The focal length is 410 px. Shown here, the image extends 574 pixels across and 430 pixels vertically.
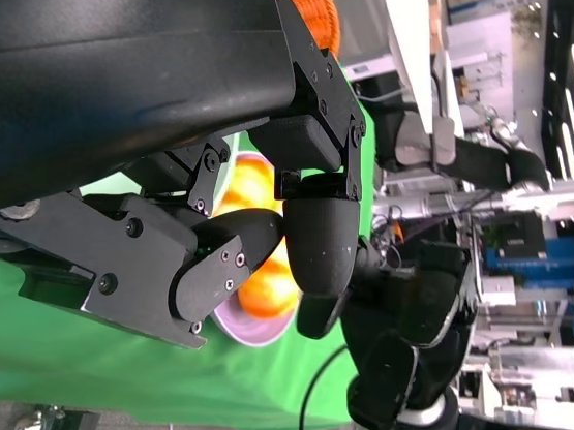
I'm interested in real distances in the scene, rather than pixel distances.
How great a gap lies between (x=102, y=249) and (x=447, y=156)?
79.06 inches

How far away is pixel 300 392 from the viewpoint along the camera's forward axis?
0.520 meters

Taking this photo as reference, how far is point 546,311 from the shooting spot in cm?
567.1

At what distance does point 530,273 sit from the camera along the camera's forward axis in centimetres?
563.5

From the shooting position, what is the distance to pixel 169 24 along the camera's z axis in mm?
67

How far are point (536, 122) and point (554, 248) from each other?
180.8 centimetres

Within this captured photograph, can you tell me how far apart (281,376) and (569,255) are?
637.9cm

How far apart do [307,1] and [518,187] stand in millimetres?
1879

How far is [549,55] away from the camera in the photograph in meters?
5.104

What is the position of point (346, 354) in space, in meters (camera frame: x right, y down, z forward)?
(0.098, 0.228, 0.656)

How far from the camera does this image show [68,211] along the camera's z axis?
74mm

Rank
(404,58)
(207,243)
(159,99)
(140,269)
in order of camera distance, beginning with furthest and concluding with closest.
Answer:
(404,58)
(207,243)
(140,269)
(159,99)

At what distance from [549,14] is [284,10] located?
20.873 feet

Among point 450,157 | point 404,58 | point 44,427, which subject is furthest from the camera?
point 450,157

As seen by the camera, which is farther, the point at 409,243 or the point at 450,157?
the point at 409,243

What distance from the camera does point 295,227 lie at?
0.469 ft

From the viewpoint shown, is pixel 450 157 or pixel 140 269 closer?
pixel 140 269

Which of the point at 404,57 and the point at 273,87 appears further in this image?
the point at 404,57

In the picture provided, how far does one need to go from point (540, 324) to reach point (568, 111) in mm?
3025

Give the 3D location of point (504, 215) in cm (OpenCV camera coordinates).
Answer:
(158.2, 0.4, 286.3)

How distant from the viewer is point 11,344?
0.769 ft

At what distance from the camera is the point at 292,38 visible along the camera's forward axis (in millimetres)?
108

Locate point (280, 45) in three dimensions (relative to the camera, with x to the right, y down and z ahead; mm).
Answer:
(-1, -36, 86)
